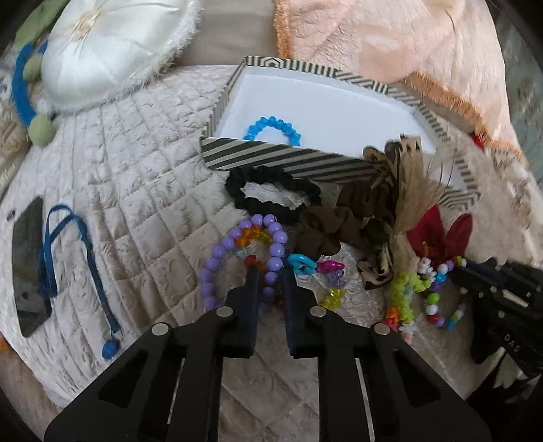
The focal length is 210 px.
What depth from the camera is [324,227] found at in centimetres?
12.0

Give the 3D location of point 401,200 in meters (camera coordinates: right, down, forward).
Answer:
(0.070, -0.012, 0.094)

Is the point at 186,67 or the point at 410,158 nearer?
the point at 410,158

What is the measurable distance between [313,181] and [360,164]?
45mm

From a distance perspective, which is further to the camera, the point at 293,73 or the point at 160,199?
the point at 293,73

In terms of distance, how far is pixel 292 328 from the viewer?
2.84 inches

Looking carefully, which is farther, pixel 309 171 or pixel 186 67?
pixel 186 67

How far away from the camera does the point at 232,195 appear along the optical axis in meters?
0.159

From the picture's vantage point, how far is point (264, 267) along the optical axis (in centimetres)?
12.7

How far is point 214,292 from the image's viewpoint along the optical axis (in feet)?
0.413

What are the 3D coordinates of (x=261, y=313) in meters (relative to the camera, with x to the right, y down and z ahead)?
(-0.005, 0.057, 0.122)

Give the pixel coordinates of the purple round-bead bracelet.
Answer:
(217, 253)

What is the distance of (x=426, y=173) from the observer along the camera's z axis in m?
0.085

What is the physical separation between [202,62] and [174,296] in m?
0.490

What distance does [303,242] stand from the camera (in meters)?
0.125

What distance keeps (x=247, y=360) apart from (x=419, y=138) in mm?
169

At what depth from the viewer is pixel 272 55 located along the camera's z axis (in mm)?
349

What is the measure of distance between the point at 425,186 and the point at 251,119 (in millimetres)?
189

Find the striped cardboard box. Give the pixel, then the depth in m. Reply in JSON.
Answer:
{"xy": [288, 158], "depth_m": 0.159}
